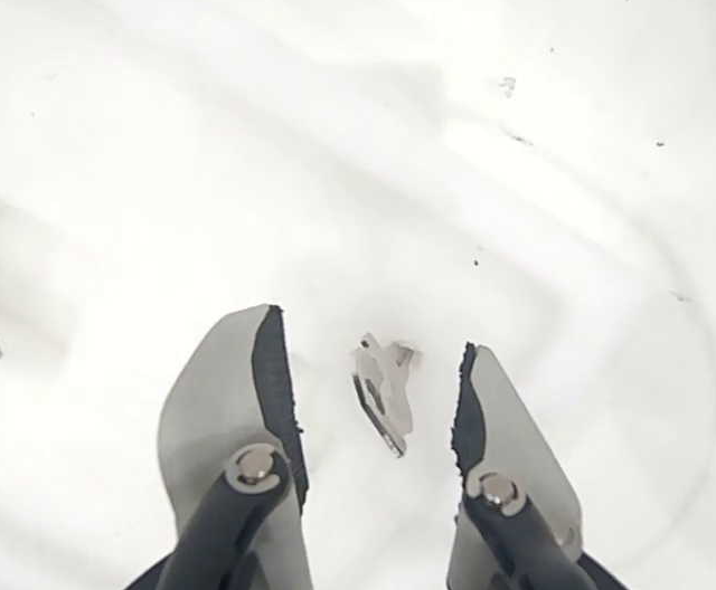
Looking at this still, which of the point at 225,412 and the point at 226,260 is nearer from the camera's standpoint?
the point at 225,412

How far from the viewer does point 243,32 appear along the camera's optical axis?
0.17 metres

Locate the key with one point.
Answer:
[385,401]

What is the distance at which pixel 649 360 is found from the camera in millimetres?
177

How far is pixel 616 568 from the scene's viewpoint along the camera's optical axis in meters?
0.20

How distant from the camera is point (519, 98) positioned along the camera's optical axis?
16.5 cm

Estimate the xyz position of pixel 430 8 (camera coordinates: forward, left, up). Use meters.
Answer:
(0.163, -0.021, 0.083)

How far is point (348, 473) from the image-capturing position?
201 millimetres

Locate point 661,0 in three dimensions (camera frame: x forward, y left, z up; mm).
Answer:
(154, -86, 84)

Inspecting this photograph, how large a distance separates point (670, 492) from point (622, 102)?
0.14 meters

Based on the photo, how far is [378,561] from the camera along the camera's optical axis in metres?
0.21

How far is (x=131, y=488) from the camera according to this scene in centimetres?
19.1

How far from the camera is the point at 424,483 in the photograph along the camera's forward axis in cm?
19.8

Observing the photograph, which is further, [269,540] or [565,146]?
[565,146]

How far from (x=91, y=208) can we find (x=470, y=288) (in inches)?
5.20

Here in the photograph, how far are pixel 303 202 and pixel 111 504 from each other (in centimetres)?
12.9

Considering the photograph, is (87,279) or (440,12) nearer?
(440,12)

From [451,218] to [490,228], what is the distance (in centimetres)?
1.3
